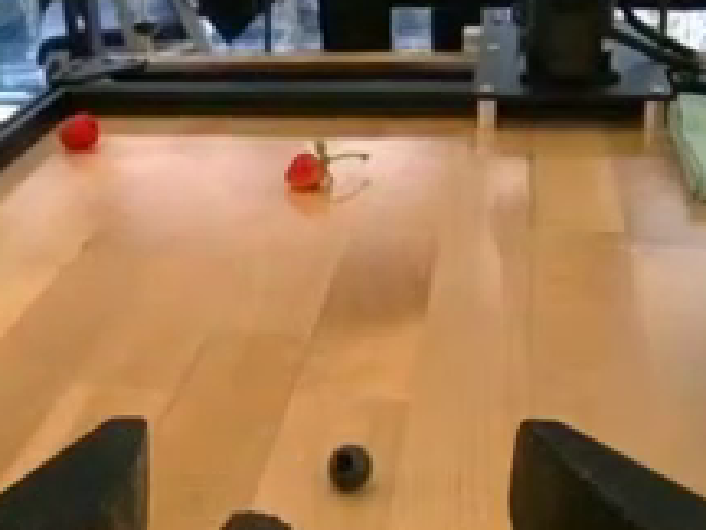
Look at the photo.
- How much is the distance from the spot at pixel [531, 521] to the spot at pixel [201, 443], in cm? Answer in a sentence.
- The 3D distance between the spot at pixel [531, 521] and the spot at pixel [201, 443] comes to 32.6 cm.
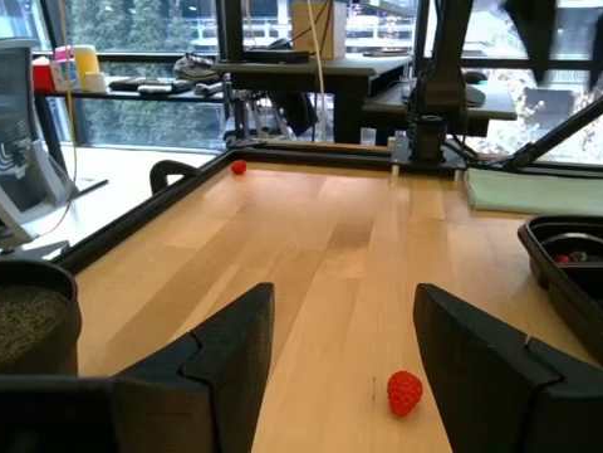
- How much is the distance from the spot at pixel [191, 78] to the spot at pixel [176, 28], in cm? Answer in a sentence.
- The 3D distance between the spot at pixel [191, 78] and the spot at pixel [176, 28] comes to 92.5 cm.
